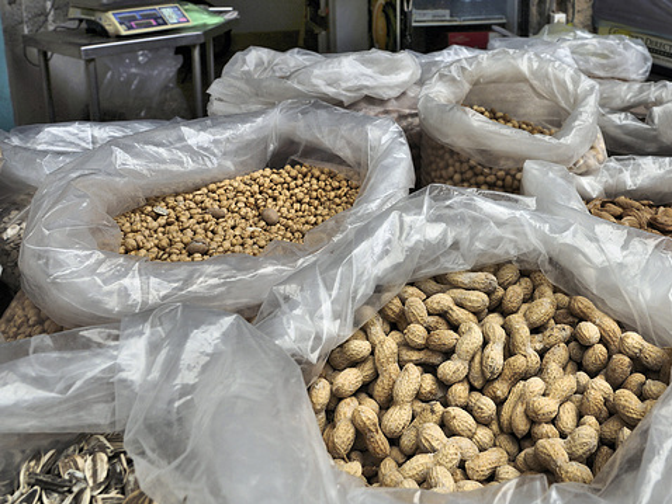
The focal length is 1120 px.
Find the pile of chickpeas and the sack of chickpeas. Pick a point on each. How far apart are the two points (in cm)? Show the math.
Pile of chickpeas: at (236, 215), depth ~ 127.9 cm
Sack of chickpeas: at (205, 211), depth ~ 128.0 cm
Gap across the image ~ 3.6 cm
Depth gap = 128.0 - 127.9 = 0.1 cm
Total distance = sqrt(gap across the image**2 + depth gap**2) = sqrt(3.6**2 + 0.1**2) = 3.6 cm
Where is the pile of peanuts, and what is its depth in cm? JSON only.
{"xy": [485, 383], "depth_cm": 103.4}
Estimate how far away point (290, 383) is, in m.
0.884
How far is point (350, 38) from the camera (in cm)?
204.9
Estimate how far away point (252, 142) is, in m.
1.358
